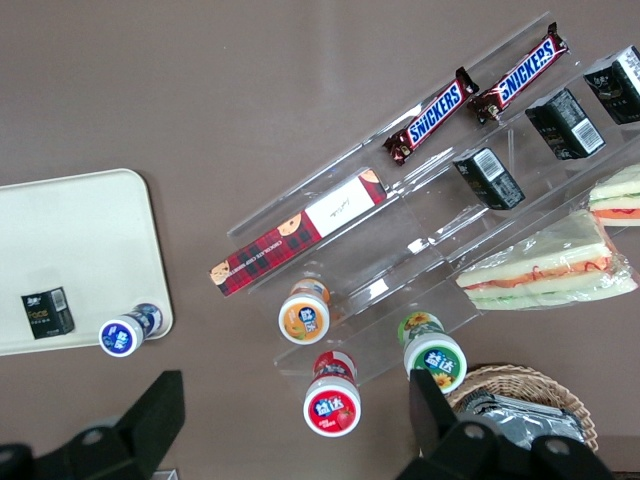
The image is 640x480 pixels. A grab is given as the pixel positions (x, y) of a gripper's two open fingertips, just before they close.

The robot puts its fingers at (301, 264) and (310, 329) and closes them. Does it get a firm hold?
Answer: No

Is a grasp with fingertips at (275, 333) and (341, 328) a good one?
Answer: No

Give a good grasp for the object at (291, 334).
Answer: [[276, 313], [336, 302]]

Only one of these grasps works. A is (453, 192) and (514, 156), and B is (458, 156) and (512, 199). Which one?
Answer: A

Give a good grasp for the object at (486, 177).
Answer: [[454, 195], [517, 160]]

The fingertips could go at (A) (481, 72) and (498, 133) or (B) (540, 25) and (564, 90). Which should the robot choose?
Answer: A

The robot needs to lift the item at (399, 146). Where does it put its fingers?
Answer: [[454, 67], [481, 130]]

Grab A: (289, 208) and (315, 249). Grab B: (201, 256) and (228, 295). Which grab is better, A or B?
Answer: A

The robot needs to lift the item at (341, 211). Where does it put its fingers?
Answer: [[289, 208], [313, 251]]

